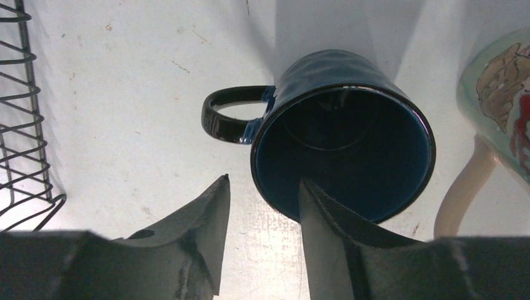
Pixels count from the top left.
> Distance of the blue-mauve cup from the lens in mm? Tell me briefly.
About 210 mm from the camera.
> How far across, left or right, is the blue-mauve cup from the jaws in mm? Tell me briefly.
Around 60 mm right.
